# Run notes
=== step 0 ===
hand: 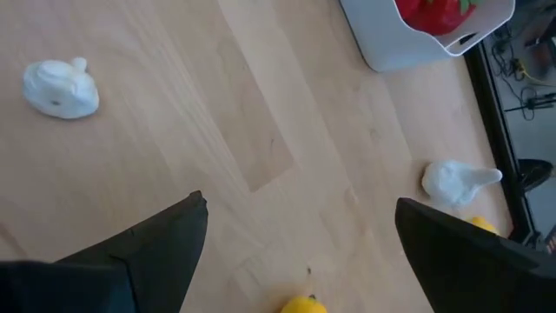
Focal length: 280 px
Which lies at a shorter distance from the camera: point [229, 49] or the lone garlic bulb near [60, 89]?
The lone garlic bulb near [60, 89].

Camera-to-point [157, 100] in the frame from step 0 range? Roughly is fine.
20 cm.

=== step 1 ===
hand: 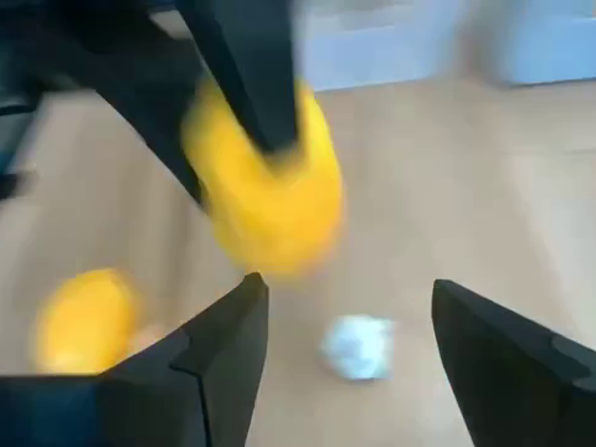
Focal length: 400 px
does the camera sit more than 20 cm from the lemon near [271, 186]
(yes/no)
No.

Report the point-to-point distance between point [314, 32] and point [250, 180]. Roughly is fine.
25 cm.

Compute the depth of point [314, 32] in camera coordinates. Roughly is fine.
32 cm.

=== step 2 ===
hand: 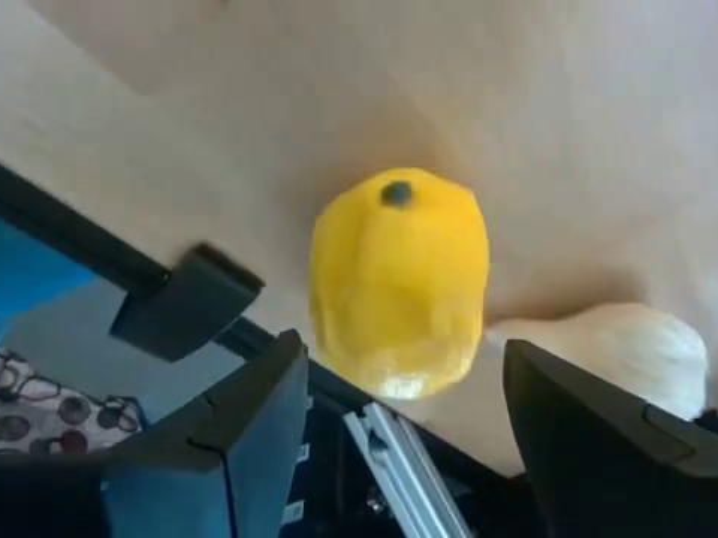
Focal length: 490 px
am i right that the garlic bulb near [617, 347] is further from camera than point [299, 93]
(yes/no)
Yes.

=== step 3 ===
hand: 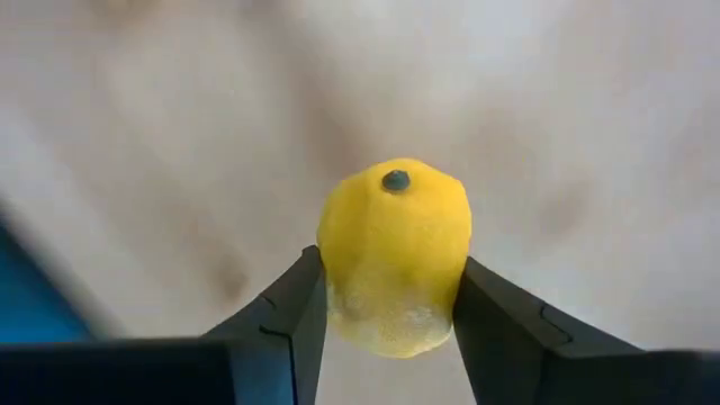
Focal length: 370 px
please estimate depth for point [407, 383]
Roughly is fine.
21 cm.

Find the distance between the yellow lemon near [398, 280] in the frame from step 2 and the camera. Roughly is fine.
10 cm.

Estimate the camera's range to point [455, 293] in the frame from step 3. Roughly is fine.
9 cm.

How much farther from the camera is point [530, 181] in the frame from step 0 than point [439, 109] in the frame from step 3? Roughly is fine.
25 cm.

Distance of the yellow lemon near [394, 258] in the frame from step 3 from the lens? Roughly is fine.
9 cm.

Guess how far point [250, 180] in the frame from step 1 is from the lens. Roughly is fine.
12 cm.

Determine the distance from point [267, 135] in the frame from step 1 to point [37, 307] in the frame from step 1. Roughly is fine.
27 cm.

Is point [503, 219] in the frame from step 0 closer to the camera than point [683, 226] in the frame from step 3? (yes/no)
No.

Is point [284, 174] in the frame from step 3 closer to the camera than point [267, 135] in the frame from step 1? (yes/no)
No.

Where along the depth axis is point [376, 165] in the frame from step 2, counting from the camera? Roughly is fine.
13 cm.

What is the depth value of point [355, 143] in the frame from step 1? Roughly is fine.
33 cm.

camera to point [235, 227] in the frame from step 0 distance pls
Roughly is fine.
23 cm.

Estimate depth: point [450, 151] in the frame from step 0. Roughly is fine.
36 cm.

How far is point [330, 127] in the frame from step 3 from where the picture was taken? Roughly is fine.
17 cm.

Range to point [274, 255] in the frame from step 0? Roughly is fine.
24 cm.

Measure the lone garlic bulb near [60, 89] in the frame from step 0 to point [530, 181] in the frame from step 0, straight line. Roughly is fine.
55 cm.

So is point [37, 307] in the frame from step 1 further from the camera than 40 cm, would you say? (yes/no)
No.

